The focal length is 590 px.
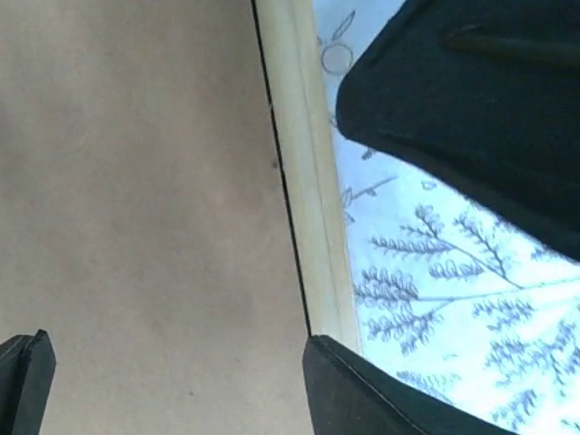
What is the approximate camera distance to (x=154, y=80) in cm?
17.3

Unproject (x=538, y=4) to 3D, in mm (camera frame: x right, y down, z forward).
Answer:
(35, -31, 96)

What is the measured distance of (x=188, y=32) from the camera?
0.172 m

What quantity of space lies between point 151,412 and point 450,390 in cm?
10.4

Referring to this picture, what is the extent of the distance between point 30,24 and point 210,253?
0.087m

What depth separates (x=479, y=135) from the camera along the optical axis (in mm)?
106

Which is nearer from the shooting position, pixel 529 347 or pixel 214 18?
pixel 214 18

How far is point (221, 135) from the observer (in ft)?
0.583

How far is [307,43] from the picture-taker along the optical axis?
0.180m

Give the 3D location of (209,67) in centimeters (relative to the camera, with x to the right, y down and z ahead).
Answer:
(-2.4, -4.3, 17.4)

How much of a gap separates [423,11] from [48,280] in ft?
0.440

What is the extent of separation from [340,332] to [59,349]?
3.75 inches

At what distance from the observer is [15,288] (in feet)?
0.597

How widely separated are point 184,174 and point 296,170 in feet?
0.112

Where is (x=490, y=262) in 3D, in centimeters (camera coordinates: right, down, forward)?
(6.3, 1.5, 20.4)

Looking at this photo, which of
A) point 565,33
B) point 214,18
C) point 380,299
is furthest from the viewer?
point 380,299

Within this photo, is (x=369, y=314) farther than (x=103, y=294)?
Yes

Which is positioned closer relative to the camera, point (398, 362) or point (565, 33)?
point (565, 33)

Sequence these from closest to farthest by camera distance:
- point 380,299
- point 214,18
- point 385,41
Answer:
point 385,41 < point 214,18 < point 380,299

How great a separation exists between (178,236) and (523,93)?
11.2 cm

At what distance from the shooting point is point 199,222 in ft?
0.597

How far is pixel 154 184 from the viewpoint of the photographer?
0.585 feet

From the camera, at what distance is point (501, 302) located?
20.7cm
